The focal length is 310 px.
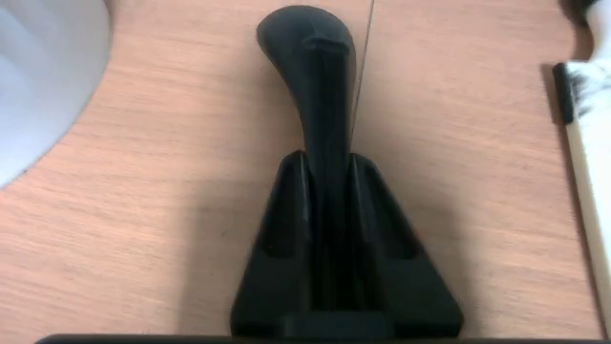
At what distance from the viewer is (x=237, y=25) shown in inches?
6.41

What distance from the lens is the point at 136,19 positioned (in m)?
0.163

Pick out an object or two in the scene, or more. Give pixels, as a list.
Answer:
- black handle (305, 48)
